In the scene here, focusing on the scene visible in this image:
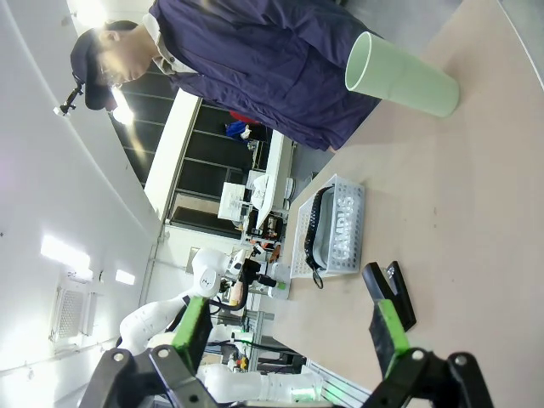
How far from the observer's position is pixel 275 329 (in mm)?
1182

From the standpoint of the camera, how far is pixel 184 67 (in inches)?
30.08

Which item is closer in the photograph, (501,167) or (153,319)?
(501,167)

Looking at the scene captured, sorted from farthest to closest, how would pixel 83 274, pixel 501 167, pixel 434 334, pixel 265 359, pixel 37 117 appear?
pixel 83 274
pixel 265 359
pixel 37 117
pixel 434 334
pixel 501 167

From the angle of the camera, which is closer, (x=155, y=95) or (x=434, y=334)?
(x=434, y=334)

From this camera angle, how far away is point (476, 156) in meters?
0.328

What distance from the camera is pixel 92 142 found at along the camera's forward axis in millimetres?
2816

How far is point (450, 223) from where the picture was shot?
36.4cm

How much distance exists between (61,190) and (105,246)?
1.345m

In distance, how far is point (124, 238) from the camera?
4.185 metres

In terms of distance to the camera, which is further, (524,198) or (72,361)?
(72,361)

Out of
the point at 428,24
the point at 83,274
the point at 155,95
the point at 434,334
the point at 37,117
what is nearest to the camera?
the point at 434,334

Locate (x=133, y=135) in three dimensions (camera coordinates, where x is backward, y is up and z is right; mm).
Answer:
(-5596, 1494, -2798)

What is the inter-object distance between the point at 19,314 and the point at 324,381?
2.302m

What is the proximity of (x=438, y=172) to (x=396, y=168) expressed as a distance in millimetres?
127

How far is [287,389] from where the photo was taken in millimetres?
937

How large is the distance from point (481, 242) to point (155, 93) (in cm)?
611.1

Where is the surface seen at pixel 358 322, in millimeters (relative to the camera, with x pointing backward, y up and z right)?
(-554, -218, 165)

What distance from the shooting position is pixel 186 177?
6511mm

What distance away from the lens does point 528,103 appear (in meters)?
0.241

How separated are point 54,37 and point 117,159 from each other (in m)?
2.019

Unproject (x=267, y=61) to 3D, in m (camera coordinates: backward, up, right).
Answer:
(-0.666, 0.350, -0.013)

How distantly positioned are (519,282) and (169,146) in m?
6.342
